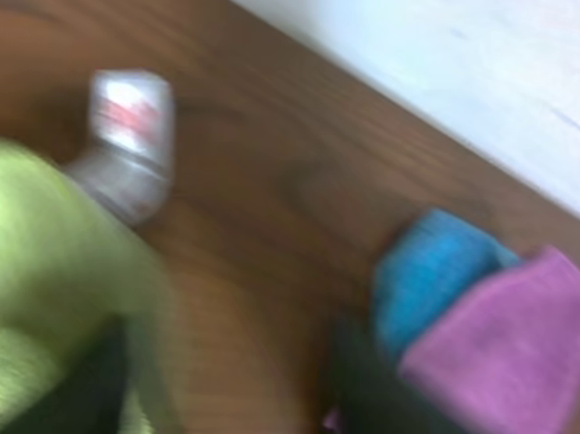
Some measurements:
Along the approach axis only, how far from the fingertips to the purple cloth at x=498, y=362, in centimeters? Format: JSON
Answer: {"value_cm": 11.8}
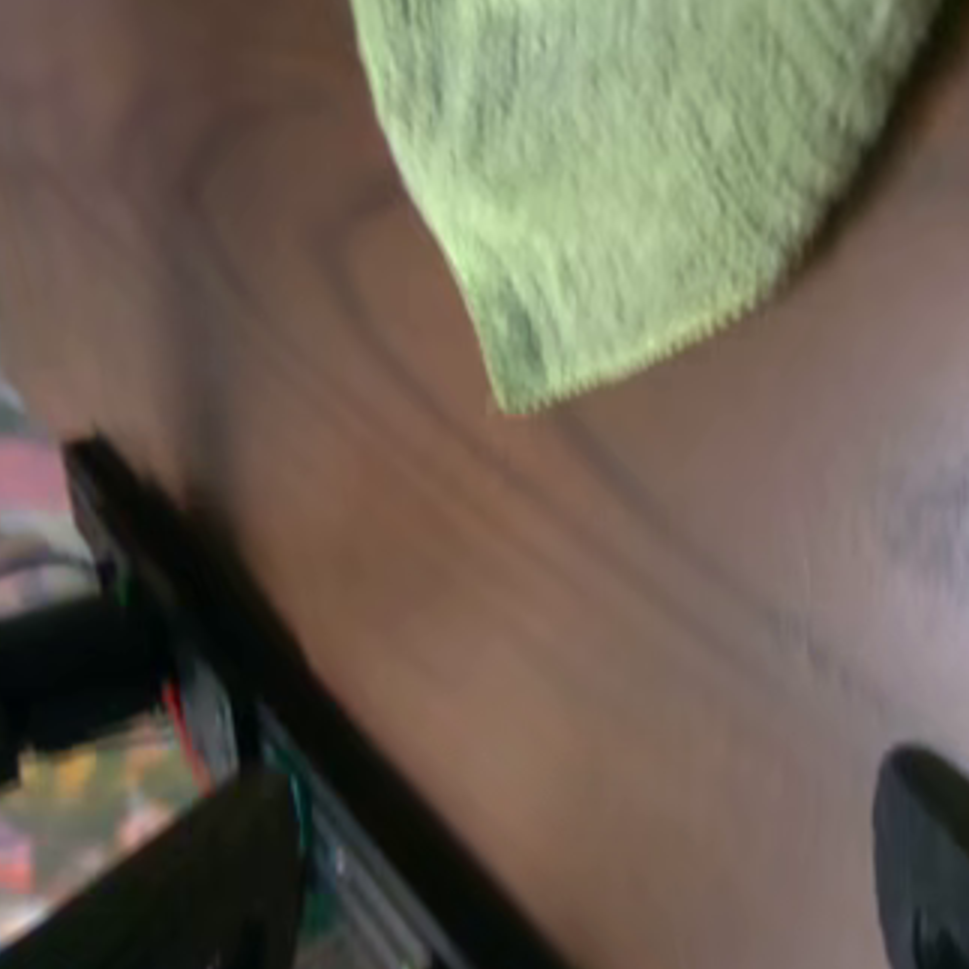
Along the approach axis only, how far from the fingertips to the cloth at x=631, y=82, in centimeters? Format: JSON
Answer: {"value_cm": 9.0}
